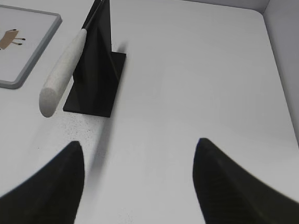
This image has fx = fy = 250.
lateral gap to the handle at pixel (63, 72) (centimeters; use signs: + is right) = -8
